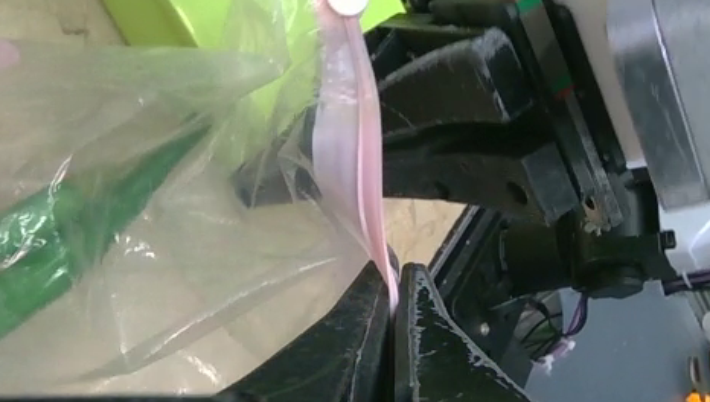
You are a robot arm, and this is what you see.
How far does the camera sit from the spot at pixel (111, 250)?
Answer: Looks like 325 millimeters.
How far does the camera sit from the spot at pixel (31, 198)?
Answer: Looks like 296 millimeters.
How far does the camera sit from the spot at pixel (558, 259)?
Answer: Looks like 493 millimeters.
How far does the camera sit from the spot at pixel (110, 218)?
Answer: Looks like 322 millimeters.
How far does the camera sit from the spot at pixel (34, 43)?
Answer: Looks like 311 millimeters.
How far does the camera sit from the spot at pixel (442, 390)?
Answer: Looks like 77 millimeters.
